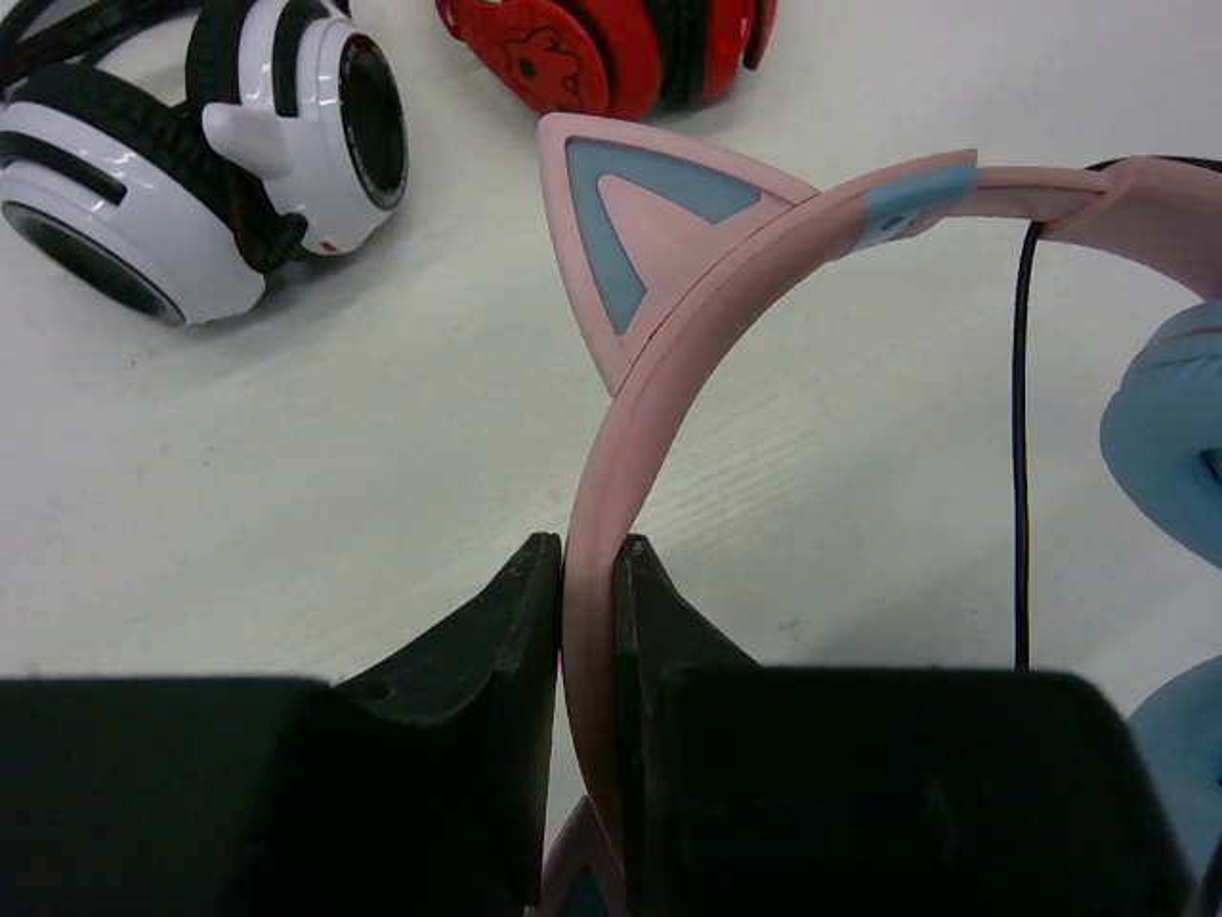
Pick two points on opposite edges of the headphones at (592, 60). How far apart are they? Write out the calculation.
Real size ≈ 12.7 cm
Edge pixels: (482, 60), (760, 60)
Size in the image = 760 - 482 = 278 px
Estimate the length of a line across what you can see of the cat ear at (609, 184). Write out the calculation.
Real size ≈ 4.0 cm
Edge pixels: (544, 118), (699, 276)
Size in the image = √((699 - 544)² + (276 - 118)²) = 221 px
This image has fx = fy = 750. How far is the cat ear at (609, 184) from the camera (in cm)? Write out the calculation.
Distance from the camera = focal length · real size / size in the image = 750 · 4.0 / 221 = 13.6 cm
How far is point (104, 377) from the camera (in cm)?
31.1
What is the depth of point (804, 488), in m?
0.32
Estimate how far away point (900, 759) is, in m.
0.03
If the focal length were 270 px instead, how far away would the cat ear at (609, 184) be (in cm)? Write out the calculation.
Distance from the camera = focal length · real size / size in the image = 270 · 4.0 / 221 = 4.9 cm
